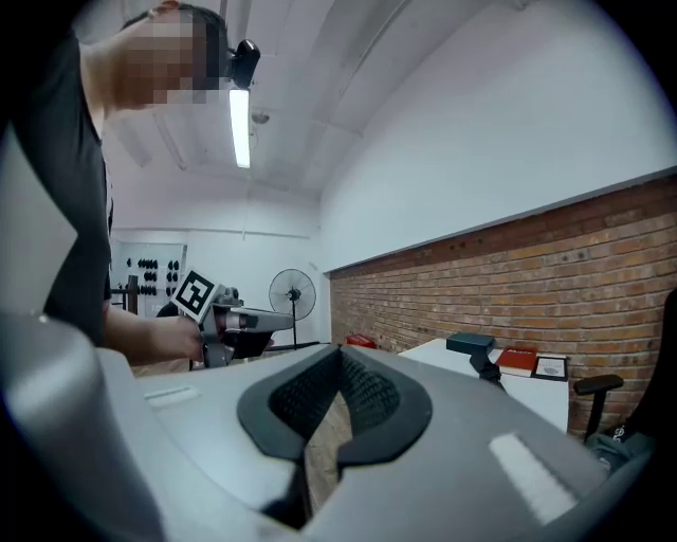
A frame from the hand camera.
Prompt: Which is farther away in this picture, point (237, 138) or point (243, 216)?
Response: Looks like point (243, 216).

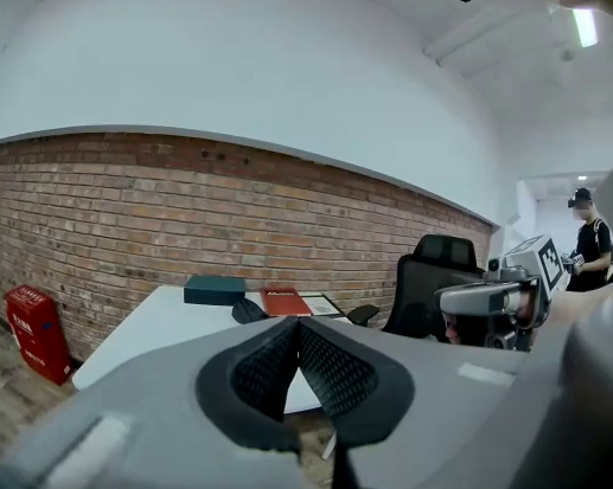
Prompt: Which is farther away in this picture, point (304, 258) or point (329, 136)?
Response: Looks like point (304, 258).

